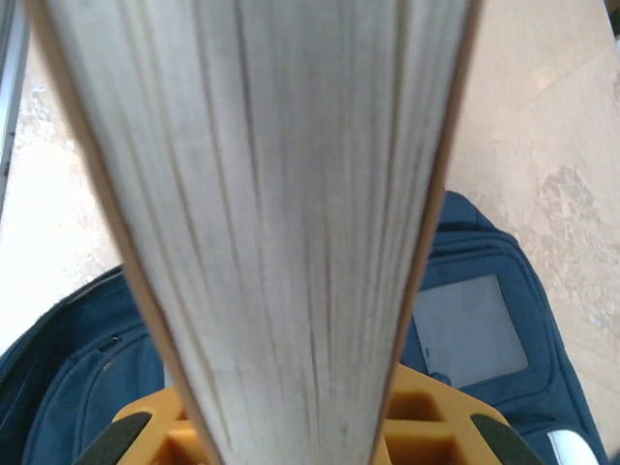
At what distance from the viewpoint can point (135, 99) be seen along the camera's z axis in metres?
0.04

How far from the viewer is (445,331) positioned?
0.959 feet

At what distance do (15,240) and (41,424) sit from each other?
137mm

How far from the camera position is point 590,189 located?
449mm

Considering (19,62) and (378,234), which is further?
(19,62)

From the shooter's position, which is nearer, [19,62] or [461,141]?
[19,62]

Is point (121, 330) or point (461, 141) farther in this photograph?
point (461, 141)

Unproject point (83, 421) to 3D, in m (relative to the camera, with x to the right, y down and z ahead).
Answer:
(-0.128, 0.109, 0.216)

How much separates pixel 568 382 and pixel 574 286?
0.465ft

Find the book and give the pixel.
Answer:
(271,194)

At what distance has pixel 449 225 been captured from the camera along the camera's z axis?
1.043 ft

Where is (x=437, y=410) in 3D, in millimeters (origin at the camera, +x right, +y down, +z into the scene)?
(22, 30, 63)

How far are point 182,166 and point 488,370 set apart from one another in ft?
1.03

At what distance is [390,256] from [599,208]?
51.8cm

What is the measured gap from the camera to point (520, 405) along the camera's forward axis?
287 mm

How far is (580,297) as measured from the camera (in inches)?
15.93

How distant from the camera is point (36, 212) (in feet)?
0.94

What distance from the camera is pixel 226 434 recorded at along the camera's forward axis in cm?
5.4
